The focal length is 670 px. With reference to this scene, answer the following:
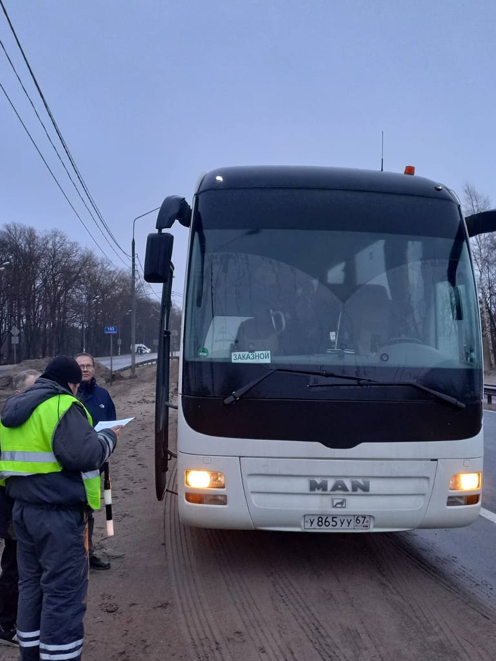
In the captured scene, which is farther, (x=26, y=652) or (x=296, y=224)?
(x=296, y=224)

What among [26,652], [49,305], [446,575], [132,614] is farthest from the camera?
[49,305]

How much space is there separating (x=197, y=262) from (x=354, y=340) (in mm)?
1330

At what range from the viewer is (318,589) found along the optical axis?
497 cm

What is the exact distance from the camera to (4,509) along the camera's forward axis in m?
3.79

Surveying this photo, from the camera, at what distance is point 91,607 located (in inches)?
182

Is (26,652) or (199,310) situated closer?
(26,652)

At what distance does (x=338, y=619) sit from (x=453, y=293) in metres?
2.50

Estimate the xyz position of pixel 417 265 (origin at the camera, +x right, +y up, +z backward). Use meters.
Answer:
(1.31, 0.51, -5.22)

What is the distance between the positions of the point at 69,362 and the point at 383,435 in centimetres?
225

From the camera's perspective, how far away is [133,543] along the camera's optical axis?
6087mm

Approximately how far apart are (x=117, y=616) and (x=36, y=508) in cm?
140

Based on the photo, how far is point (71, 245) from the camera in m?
78.3

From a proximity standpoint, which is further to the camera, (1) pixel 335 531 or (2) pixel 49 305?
(2) pixel 49 305

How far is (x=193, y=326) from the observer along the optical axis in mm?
5027

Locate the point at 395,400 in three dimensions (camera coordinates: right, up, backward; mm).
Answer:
(1034, -494, -4732)

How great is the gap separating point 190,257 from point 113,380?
30.9 metres

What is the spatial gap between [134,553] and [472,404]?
3.08 m

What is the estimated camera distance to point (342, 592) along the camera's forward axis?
4889 mm

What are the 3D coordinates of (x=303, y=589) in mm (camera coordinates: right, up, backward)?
(406, -1905, -4955)

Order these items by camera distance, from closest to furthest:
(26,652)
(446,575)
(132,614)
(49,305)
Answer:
1. (26,652)
2. (132,614)
3. (446,575)
4. (49,305)

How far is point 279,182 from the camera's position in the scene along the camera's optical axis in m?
5.39

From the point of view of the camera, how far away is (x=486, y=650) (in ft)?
12.8
